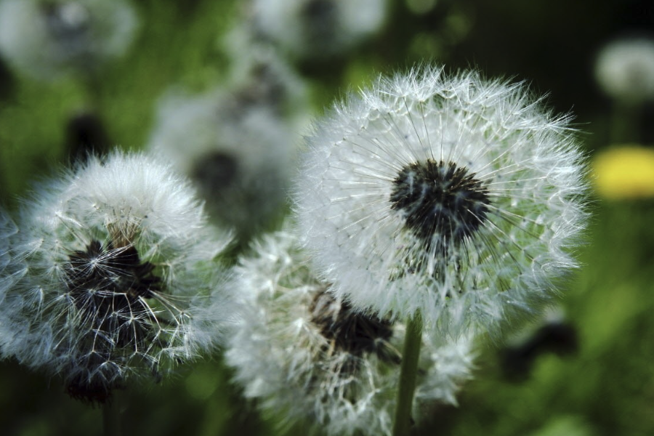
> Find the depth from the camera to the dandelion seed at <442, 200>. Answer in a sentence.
The dandelion seed at <442, 200> is at a depth of 0.169 m.
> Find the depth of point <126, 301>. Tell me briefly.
Point <126, 301> is at a depth of 0.170 m.
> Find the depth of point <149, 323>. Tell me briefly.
Point <149, 323> is at a depth of 0.169 m.
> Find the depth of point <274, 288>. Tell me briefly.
Point <274, 288> is at a depth of 0.201 m.
